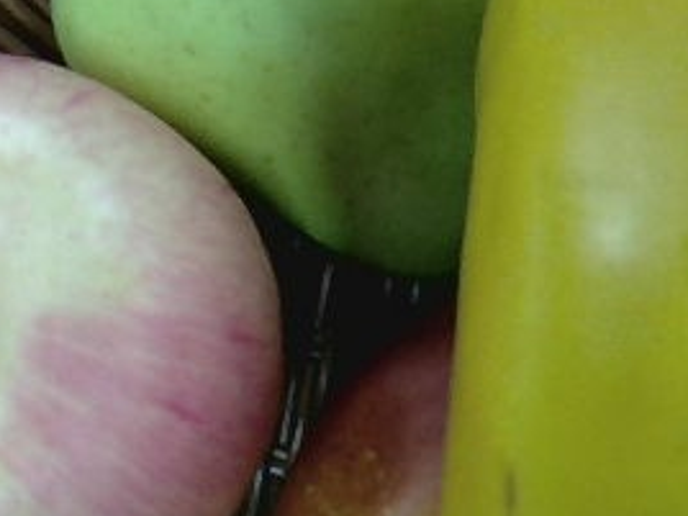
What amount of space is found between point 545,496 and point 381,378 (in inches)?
2.11

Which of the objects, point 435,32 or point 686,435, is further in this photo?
point 435,32

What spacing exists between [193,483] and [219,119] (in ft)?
0.17

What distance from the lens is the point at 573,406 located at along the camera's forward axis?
10.9 centimetres

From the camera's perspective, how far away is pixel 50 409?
0.14m

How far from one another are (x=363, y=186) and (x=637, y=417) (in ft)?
0.26

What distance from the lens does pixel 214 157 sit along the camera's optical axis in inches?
7.03

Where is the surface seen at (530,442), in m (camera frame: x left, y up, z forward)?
(-0.017, -0.017, 0.109)

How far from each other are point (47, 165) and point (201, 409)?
0.116 feet

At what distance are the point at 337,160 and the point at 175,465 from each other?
5.2 cm

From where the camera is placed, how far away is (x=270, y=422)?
0.535 ft

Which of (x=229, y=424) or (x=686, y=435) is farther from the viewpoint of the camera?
(x=229, y=424)

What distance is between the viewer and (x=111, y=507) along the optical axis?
0.475 feet

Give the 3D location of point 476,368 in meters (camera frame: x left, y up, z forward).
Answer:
(-0.013, -0.011, 0.116)

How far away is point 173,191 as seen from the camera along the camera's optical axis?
156 millimetres

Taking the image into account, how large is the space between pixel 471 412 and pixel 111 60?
0.08 m

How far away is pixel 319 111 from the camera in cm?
17.1

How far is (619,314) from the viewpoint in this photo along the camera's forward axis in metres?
0.11

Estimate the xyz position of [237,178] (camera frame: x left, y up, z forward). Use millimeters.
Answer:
(16, 12, 182)

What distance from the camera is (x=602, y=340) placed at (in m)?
0.11
